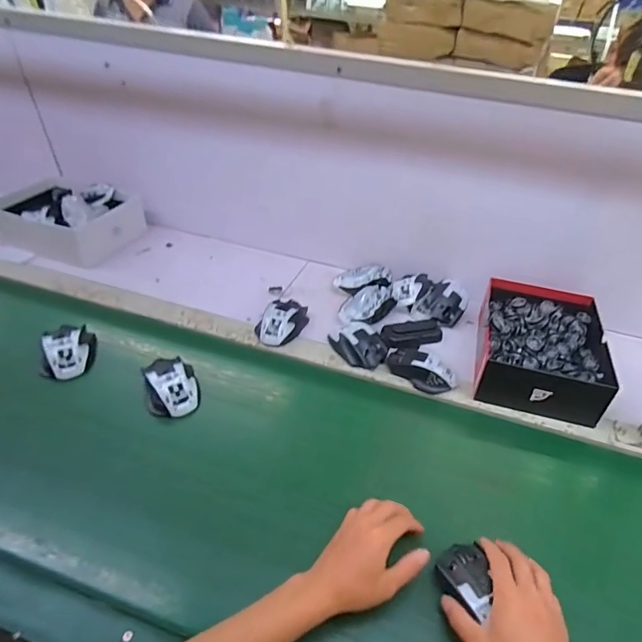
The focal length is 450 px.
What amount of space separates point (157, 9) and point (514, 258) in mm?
1784

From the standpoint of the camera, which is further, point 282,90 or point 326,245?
point 326,245

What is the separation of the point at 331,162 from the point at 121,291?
572 millimetres

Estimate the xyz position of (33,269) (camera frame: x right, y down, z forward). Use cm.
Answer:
(-58.4, -10.5, 97.3)

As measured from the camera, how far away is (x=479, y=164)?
1.069m

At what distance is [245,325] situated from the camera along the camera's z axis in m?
0.826

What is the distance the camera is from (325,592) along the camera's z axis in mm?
433

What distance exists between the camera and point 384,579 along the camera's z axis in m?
0.443

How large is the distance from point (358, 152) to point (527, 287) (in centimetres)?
56.0

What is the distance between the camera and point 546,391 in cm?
64.0

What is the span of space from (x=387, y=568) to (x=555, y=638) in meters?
0.164

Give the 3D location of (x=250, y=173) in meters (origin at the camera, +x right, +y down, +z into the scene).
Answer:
(-0.166, -0.356, 1.104)

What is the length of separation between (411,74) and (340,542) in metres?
0.964

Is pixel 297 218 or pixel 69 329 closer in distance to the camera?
pixel 69 329

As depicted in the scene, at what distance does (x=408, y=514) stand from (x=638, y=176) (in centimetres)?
84.8

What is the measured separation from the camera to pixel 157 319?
821 mm

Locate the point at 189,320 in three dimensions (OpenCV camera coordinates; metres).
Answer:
(-0.235, -0.001, 0.831)

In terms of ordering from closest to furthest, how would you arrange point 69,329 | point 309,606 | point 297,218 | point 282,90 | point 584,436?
1. point 309,606
2. point 584,436
3. point 69,329
4. point 282,90
5. point 297,218

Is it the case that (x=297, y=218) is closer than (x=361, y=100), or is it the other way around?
(x=361, y=100)

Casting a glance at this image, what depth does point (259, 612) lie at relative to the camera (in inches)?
16.50

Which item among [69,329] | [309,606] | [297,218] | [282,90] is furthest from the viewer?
[297,218]

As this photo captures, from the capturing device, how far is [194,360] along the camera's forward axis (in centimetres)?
73.2

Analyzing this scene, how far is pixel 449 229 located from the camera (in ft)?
3.798
